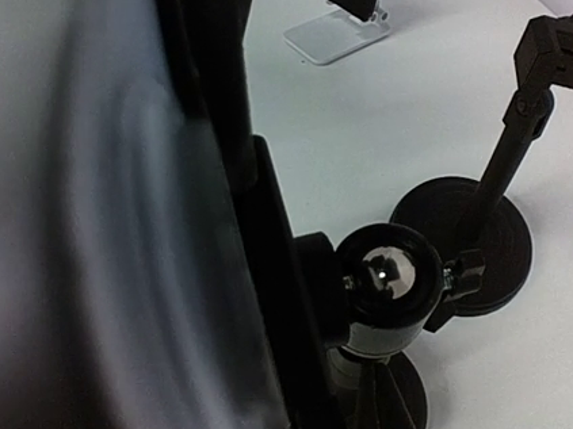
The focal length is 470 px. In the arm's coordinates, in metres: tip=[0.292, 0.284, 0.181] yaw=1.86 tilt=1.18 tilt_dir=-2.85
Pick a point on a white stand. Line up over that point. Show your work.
White stand: pixel (335, 38)
Going straight down, the gripper lands at: (274, 397)
Error right in the picture ≈ 0.067 m
Error up in the picture ≈ 0.397 m
Picture right, in the arm's axes = (cos(yaw), sin(yaw)) = (cos(1.86), sin(1.86)) = (-0.285, 0.958)
Picture up, in the arm's axes = (-sin(yaw), cos(yaw)) = (-0.958, -0.285)
Move = error right × picture right + error up × picture up = 0.067 × (-0.285, 0.958) + 0.397 × (-0.958, -0.285) = (-0.399, -0.049) m
Goal = tip + move = (0.292, 0.284) + (-0.399, -0.049) = (-0.107, 0.235) m
Distance to move = √((-0.399)² + (-0.049)²) = 0.402 m
Lined up to begin with (within 0.02 m)? 0.402 ≥ 0.02, so no
